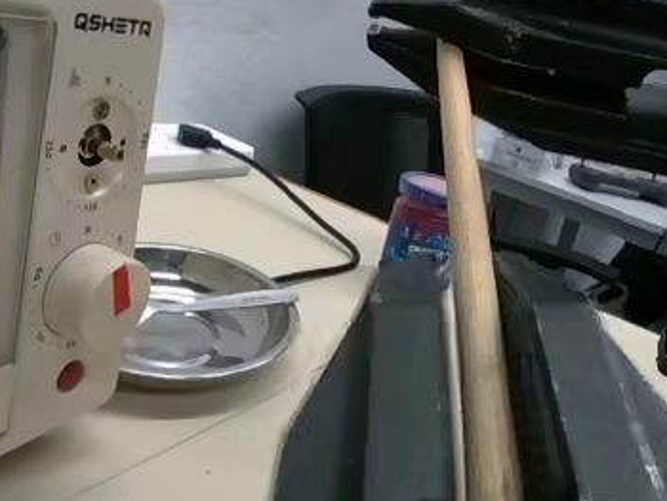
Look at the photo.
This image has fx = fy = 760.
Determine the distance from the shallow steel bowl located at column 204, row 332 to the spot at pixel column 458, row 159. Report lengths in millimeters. Roughly 388 mm.
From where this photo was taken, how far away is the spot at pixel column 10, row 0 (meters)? Looks like 0.257 m.
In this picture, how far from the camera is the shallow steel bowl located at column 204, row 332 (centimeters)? 48.4 cm or so.
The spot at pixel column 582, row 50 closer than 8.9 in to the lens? yes
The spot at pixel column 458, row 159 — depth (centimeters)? It's 11.3 cm away.
